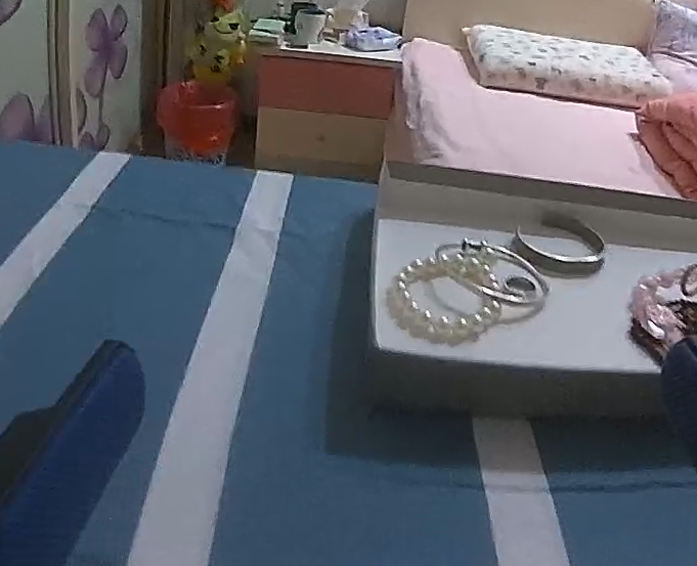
1. Has the spot at pixel <28, 355> got more than 7.8 inches of space between it and the camera?
a) Yes
b) No
a
2. Camera-to-spot at pixel <601, 180> range?
a) 51.5 inches
b) 92.6 inches
a
3. Range to the spot at pixel <180, 414>?
a) 10.4 inches
b) 4.3 inches
c) 16.2 inches
d) 6.7 inches
a
4. How far is the spot at pixel <28, 355> located from the spot at pixel <431, 465>?
a) 3.7 inches
b) 7.6 inches
c) 15.5 inches
b
5. Not the pixel distance, the real one: how far is the spot at pixel <601, 180> from the spot at pixel <511, 217>?
a) 18.5 inches
b) 39.1 inches
c) 26.9 inches
b
6. Is the spot at pixel <431, 465> or the spot at pixel <511, 217> the nearer one?
a) the spot at pixel <511, 217>
b) the spot at pixel <431, 465>
b
7. In this picture, how far from the camera is the spot at pixel <261, 6>?
a) 83.3 inches
b) 150.5 inches
a
